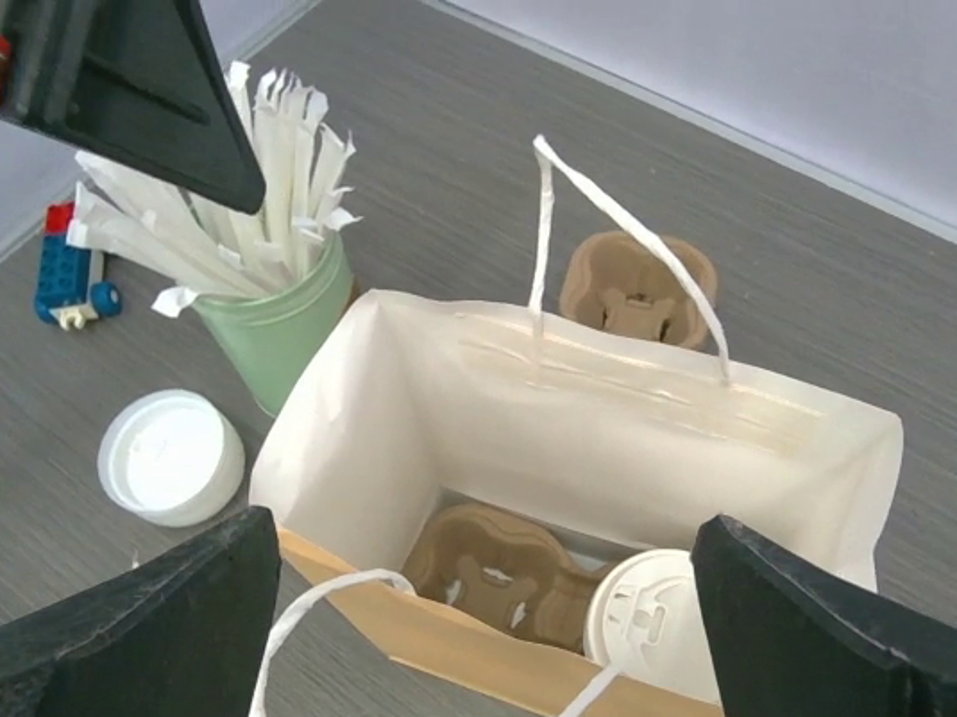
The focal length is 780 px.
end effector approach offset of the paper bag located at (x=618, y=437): 6 in
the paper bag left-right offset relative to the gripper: 2 in to the right
